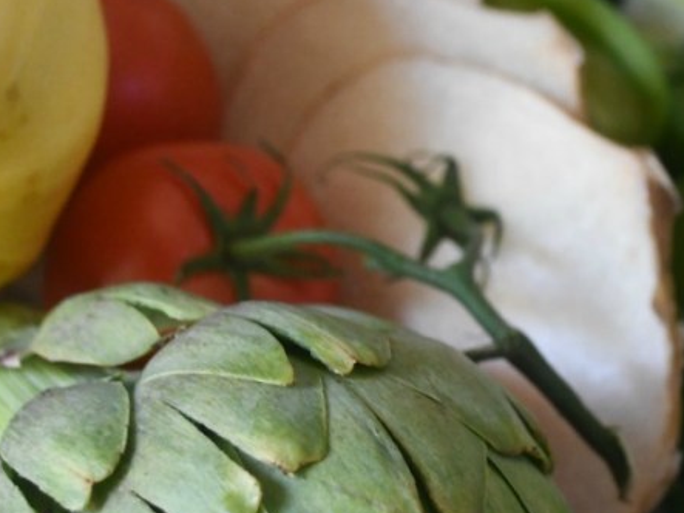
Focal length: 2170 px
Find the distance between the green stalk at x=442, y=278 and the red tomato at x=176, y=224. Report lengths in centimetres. Best guess: 5.8 centimetres.
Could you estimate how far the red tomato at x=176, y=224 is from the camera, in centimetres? The depth is 44.0 centimetres.
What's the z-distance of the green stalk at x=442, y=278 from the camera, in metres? 0.425 metres.
